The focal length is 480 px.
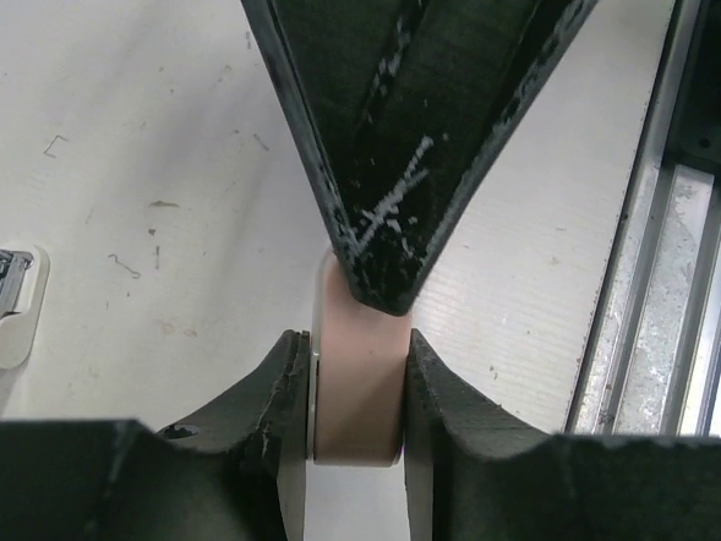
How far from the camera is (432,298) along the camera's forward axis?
24.5cm

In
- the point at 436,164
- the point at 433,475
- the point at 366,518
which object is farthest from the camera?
the point at 366,518

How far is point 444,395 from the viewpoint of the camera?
9.1cm

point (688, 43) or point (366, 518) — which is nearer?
point (366, 518)

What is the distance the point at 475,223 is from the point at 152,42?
21.9 centimetres

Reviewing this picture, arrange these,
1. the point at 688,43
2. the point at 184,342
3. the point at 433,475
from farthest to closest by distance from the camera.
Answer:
the point at 688,43
the point at 184,342
the point at 433,475

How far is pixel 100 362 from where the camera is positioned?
23.9cm

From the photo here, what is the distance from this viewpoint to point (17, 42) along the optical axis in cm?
28.9

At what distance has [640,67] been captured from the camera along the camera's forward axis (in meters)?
0.278

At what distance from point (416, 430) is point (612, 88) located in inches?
10.44

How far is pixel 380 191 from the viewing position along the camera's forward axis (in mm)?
88

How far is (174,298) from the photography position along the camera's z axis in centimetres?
24.7

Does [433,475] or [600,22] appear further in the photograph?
[600,22]

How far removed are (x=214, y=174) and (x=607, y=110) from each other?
0.223 metres

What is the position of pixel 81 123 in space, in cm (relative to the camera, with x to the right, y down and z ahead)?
(-16.0, -8.5, 27.4)

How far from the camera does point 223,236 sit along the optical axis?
255 mm

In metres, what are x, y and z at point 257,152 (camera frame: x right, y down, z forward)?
(-0.057, -0.066, 0.268)

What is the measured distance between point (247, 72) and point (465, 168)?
0.767 ft

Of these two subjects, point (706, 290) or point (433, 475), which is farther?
point (706, 290)

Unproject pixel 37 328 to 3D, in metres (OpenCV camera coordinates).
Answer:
(-0.167, 0.030, 0.244)

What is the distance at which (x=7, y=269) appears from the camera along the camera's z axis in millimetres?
237

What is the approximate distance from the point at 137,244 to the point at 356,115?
0.685 feet

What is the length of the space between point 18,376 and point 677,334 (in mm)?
335
